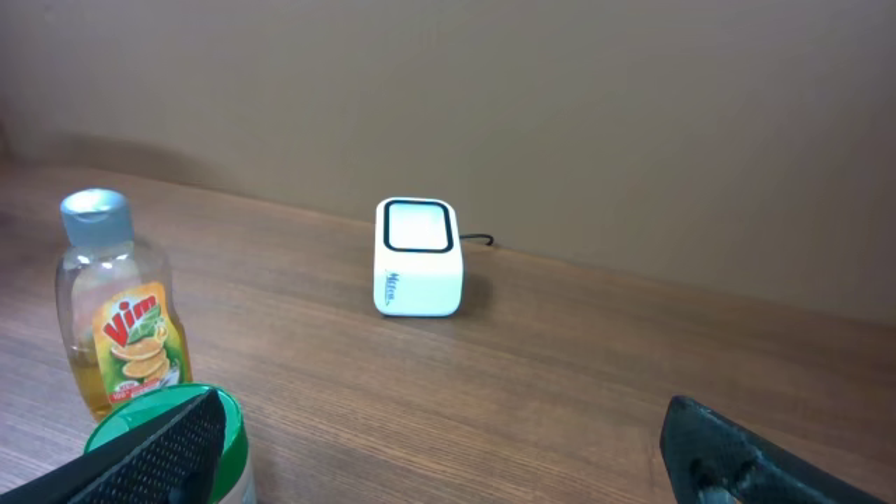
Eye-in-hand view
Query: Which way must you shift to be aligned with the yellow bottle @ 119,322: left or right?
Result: left
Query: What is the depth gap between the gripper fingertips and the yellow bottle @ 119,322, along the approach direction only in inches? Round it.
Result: around 6 in
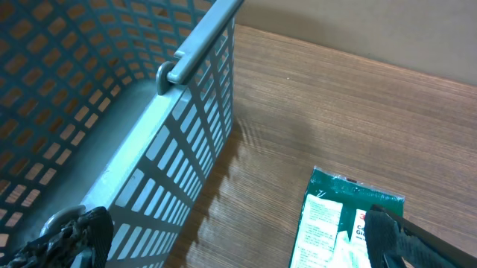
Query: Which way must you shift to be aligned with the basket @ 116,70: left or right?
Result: left
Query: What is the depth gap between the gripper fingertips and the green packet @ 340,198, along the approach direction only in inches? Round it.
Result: around 8 in
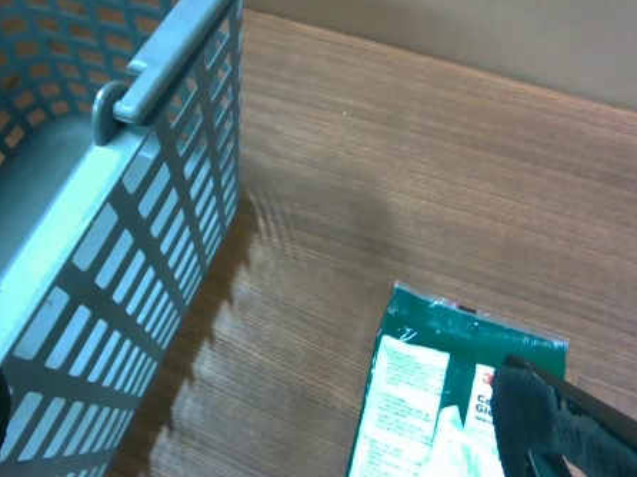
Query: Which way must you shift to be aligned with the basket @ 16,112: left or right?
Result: left
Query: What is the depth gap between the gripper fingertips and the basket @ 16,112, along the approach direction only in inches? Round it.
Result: around 15 in
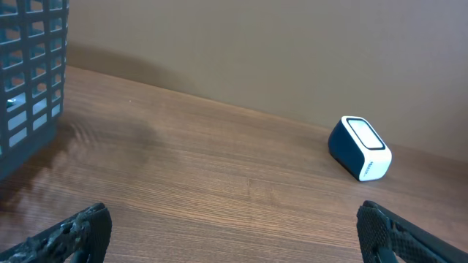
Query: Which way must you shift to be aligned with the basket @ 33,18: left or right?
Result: left
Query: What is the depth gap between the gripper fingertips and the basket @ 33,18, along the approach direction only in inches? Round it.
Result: around 7 in
